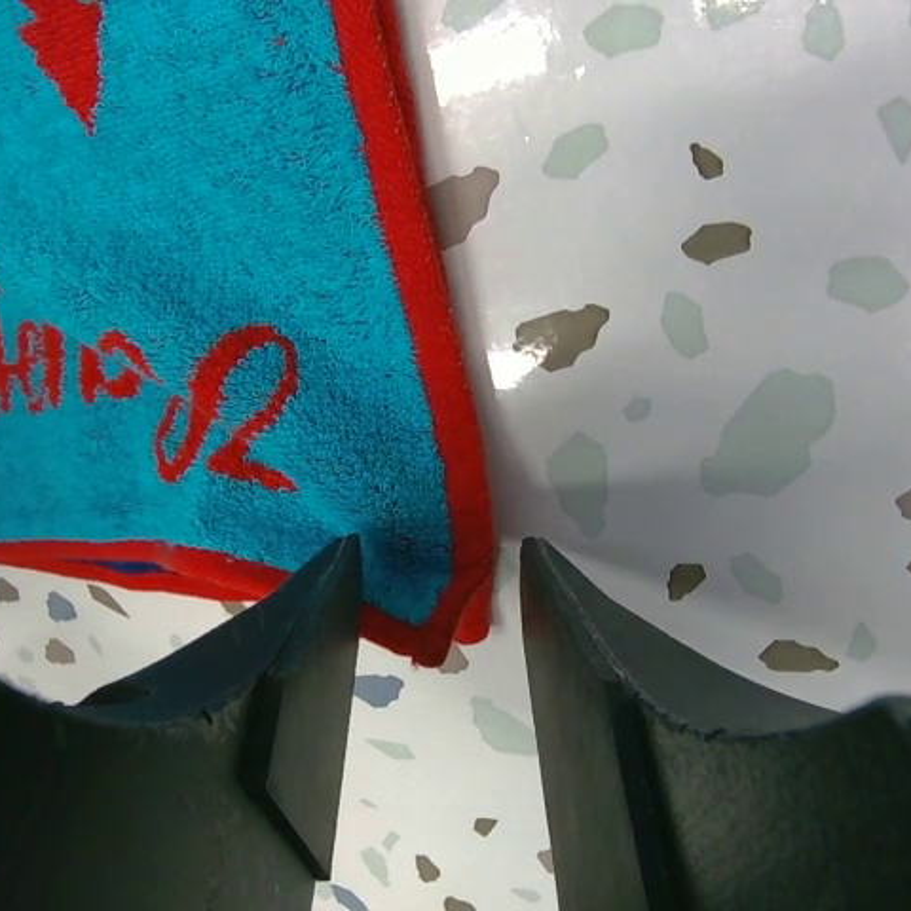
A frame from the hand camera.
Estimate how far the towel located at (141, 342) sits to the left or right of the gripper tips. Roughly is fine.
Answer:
Left 7cm.
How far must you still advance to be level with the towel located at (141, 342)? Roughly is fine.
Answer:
6cm.
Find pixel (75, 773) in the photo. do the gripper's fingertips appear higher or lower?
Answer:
Higher.
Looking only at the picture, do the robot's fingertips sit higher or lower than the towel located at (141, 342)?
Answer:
Lower.
